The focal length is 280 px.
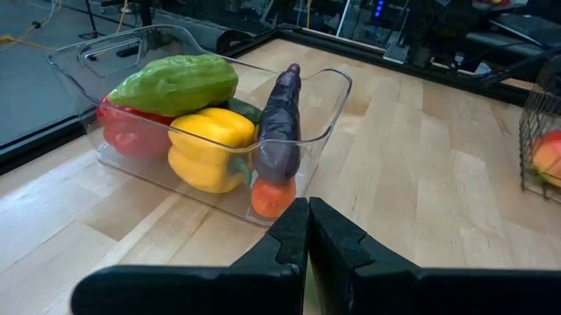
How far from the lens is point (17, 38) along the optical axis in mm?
2619

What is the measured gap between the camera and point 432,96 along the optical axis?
58.6 centimetres

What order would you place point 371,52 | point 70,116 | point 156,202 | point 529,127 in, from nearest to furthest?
point 156,202 → point 70,116 → point 529,127 → point 371,52

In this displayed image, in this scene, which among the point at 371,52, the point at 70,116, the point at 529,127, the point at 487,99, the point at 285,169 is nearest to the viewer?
the point at 285,169

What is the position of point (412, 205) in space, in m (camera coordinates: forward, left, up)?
(0.317, -0.145, -0.050)

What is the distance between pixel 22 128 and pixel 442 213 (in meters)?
2.223

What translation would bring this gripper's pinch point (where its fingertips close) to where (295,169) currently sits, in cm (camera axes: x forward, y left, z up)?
(12.1, 0.0, 1.2)

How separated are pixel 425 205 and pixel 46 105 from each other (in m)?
2.391

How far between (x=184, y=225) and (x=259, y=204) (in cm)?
6.9

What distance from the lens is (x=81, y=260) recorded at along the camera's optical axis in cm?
21.3

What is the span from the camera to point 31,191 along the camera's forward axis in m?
0.255

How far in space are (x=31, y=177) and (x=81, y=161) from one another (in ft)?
0.136

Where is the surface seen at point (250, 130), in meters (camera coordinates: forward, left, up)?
(0.258, 0.030, 0.027)

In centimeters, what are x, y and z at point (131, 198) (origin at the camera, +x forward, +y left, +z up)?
(26.6, 14.3, -3.6)

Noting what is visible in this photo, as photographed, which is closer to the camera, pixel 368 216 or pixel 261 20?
pixel 368 216

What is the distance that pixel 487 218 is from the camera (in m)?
0.318

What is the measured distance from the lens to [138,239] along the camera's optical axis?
0.768ft

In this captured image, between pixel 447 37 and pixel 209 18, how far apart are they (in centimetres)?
341.8

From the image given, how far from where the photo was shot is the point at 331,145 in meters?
0.387

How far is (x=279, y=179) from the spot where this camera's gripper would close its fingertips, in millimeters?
121

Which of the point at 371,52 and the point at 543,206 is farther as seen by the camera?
the point at 371,52

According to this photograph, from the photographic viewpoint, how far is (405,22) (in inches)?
26.50

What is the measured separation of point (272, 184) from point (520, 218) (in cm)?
30.2

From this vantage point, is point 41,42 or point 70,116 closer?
point 70,116

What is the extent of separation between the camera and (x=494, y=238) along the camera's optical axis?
295 millimetres

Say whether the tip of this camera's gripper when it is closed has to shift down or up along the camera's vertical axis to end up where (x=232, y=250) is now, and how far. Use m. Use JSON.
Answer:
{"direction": "down", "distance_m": 0.057}

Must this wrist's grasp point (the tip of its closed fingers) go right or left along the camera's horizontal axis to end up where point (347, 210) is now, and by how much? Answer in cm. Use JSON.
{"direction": "right", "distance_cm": 5.7}
